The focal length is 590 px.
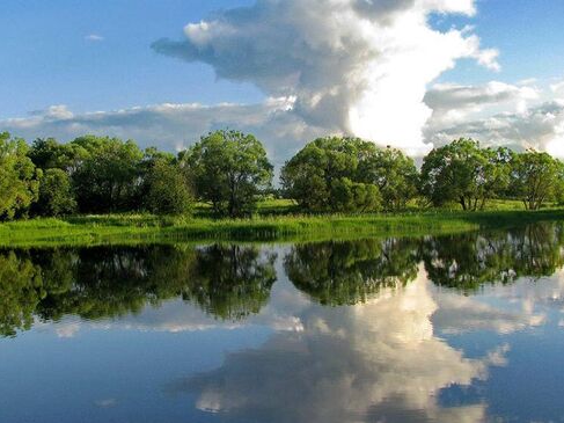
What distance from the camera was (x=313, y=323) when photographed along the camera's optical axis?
56.6 ft

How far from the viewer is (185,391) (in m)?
11.8

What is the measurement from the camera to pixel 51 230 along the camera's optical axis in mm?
54354

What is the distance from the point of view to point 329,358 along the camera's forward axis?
1364 centimetres

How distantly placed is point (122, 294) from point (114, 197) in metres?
55.3

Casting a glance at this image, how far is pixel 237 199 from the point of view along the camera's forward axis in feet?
238

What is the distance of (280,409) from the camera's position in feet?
34.9

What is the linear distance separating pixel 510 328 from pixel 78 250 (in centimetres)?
3272

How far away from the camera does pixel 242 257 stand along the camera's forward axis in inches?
1412

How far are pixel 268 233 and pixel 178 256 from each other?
57.5 feet

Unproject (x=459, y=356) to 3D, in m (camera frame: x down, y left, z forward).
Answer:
(3.29, -4.03, 13.51)

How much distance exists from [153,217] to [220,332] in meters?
44.4

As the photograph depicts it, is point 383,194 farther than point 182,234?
Yes

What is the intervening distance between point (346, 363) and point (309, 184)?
60.2m

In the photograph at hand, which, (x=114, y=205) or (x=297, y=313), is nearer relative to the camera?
(x=297, y=313)

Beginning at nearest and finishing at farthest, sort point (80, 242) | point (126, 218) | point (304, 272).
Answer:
point (304, 272)
point (80, 242)
point (126, 218)

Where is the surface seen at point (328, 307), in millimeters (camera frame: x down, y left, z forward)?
(3177, -1530, 19627)

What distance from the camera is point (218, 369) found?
13217 mm

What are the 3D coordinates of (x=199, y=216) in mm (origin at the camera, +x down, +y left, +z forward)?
(559, 9903, 71490)

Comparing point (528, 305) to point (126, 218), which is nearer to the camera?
point (528, 305)

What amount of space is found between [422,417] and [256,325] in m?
8.12

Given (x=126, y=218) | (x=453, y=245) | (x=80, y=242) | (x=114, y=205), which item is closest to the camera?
(x=453, y=245)

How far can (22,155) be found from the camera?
6360 centimetres
